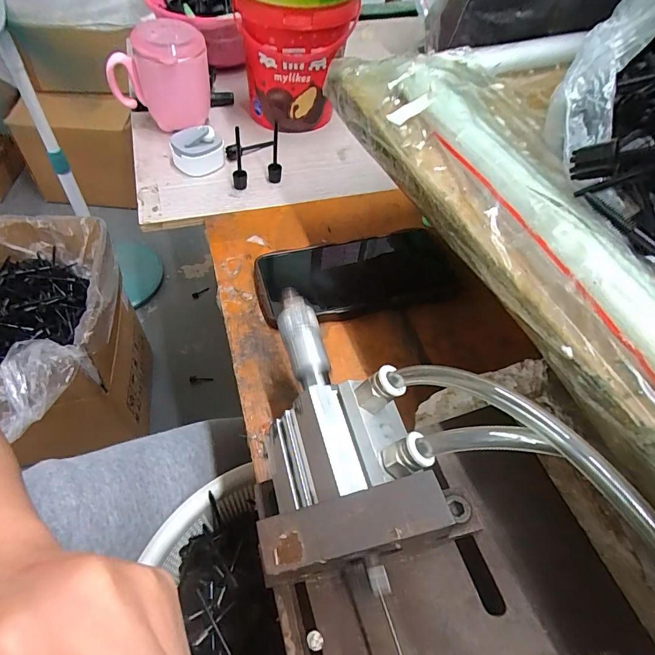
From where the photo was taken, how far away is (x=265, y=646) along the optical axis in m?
0.33

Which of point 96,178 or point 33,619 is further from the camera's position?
point 96,178

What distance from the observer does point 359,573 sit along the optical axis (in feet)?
0.65

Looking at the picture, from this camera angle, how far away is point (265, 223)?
1.315 feet

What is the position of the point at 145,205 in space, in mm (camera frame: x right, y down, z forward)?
(-191, -125, 401)

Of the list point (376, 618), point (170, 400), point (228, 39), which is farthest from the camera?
point (170, 400)

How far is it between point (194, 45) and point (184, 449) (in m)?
0.44

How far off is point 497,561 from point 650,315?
0.403 ft

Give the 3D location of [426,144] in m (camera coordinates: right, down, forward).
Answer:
(0.053, -0.104, 0.245)

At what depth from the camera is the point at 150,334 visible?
3.795 ft

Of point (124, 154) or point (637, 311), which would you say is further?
point (124, 154)

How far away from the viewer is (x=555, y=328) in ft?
0.56

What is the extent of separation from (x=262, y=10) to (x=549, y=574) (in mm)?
517

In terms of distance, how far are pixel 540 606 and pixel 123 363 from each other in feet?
2.73

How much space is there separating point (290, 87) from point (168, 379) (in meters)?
0.85

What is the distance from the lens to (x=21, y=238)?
0.77 metres

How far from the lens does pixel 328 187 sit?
1.522ft

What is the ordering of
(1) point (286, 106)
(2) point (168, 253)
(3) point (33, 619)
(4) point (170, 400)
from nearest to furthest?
(3) point (33, 619) < (1) point (286, 106) < (4) point (170, 400) < (2) point (168, 253)

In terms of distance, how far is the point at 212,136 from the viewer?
16.81 inches

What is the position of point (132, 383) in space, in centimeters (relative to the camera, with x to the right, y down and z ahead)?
(-44.4, 12.8, 85.1)

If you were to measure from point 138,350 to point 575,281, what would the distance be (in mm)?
941

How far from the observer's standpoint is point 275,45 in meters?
0.43

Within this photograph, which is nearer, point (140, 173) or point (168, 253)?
point (140, 173)
